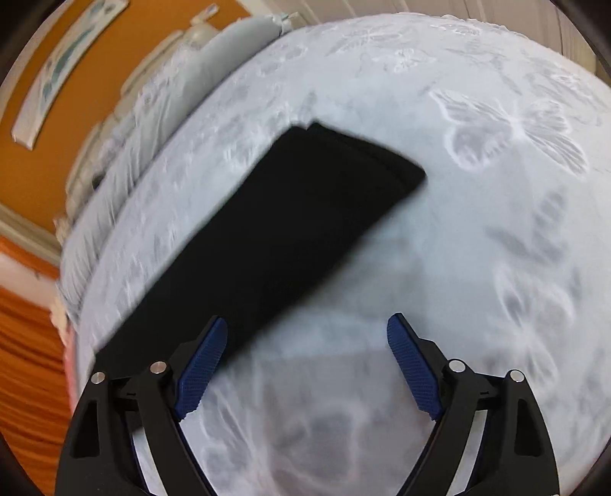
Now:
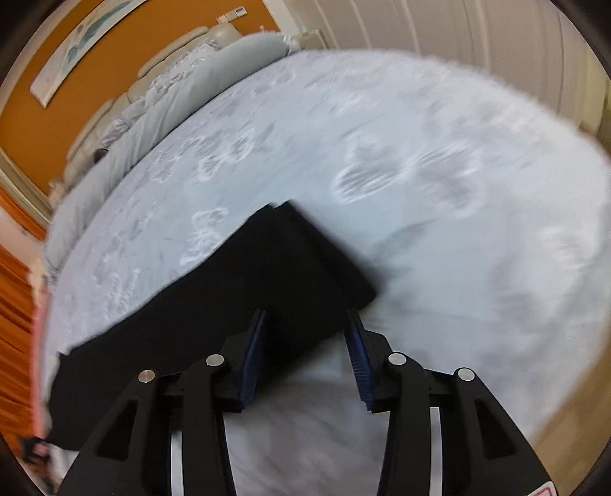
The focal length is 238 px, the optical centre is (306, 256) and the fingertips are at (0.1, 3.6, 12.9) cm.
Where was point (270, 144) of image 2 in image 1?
[324, 111]
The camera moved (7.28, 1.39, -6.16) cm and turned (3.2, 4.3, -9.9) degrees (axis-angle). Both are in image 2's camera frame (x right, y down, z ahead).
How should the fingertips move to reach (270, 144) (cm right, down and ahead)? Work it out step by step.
Match in image 1: (324, 111)
Lens distortion: too large to triangulate
Depth by eye: about 28.3 cm
Right of the camera: about -4.7 cm
Down from the camera: about -14.8 cm
Offset = (right, down, depth) - fingertips = (-4.7, -14.8, 28.3) - (0.1, 3.6, 12.9) = (-4.8, -18.4, 15.4) cm
Would closing now pinch that exact spot? no
